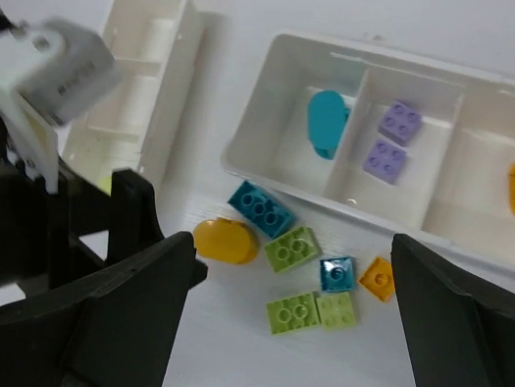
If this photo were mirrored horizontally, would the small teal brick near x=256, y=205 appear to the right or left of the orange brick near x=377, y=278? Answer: right
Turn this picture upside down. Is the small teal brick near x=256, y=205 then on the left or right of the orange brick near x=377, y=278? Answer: right
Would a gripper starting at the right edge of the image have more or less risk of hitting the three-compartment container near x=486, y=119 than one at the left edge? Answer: more
